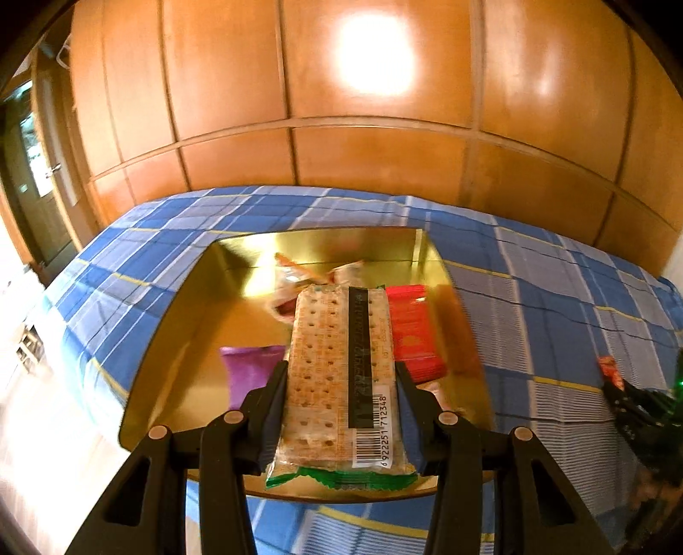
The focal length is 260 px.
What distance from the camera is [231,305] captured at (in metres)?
0.298

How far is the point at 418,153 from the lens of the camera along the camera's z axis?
45.4 cm

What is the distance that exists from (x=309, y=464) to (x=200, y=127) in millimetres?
763

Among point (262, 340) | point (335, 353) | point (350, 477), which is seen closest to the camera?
point (350, 477)

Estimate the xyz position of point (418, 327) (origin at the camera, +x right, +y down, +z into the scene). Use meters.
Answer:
(0.075, 0.028, 0.237)

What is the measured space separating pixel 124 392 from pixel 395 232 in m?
0.369

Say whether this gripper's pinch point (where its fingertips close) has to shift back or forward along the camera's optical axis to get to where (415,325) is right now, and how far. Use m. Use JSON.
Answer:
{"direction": "forward", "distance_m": 0.108}

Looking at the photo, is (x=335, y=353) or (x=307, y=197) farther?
(x=307, y=197)

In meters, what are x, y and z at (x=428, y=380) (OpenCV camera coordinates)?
(0.077, 0.072, 0.211)

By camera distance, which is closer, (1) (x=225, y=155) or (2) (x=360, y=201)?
(2) (x=360, y=201)

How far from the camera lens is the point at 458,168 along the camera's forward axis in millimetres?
448

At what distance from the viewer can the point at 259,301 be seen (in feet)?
0.983

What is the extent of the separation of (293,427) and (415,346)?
0.156 meters

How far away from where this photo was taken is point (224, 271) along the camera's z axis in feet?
1.110

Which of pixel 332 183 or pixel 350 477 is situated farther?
pixel 332 183

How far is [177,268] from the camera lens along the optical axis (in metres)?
0.364

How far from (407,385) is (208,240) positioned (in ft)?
1.423

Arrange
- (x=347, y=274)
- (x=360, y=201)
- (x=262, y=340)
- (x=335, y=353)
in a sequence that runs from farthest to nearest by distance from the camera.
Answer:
(x=360, y=201) → (x=347, y=274) → (x=262, y=340) → (x=335, y=353)

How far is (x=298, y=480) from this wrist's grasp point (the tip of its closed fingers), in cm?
11.1

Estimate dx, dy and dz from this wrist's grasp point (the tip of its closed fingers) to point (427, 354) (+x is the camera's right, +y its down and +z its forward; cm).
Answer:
(7.6, 1.4, 8.4)

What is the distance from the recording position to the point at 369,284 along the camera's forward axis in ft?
1.016

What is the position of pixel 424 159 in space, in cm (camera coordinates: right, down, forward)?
(17.3, -28.0, 45.9)

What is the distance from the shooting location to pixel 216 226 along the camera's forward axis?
1.473ft

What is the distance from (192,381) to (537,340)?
37.8 centimetres

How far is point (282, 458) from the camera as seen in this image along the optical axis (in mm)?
82

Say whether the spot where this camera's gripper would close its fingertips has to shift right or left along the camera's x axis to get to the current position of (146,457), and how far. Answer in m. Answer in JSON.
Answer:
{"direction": "left", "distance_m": 0.055}

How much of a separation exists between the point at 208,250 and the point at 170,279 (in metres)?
0.110
